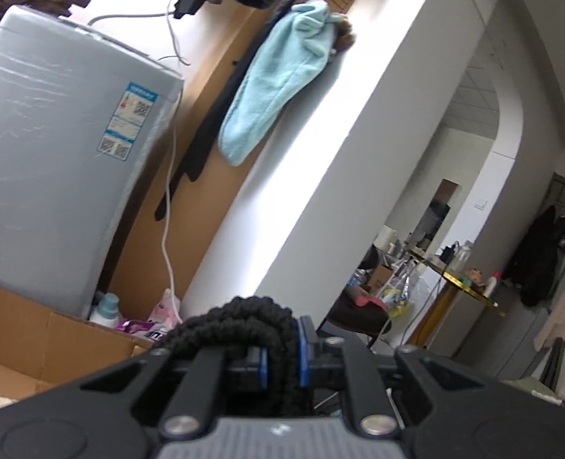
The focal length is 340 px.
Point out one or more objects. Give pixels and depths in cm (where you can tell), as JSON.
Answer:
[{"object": "grey plastic-wrapped block", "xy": [47, 163], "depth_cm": 55.1}, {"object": "light blue towel", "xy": [279, 76], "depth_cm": 77.4}, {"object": "dark garment", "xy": [238, 326]}]

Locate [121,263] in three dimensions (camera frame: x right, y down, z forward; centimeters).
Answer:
(-48.1, 9.6, 92.3)

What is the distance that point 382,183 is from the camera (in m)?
0.76

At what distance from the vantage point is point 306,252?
747mm

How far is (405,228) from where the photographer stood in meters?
3.55

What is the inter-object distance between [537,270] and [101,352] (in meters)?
2.85

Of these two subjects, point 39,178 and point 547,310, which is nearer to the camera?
point 39,178

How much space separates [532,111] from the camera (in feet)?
6.24

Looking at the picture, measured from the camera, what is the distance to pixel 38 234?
0.58 meters

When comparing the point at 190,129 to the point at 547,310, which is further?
the point at 547,310

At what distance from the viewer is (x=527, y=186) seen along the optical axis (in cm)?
216.8

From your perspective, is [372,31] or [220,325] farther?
[372,31]

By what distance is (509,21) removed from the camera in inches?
58.03

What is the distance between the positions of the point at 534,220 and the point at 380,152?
8.485ft

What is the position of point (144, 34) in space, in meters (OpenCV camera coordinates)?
(-0.402, -0.575, 0.811)

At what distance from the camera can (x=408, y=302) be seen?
7.091 ft

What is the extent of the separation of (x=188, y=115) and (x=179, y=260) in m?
0.44

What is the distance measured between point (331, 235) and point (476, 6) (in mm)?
782
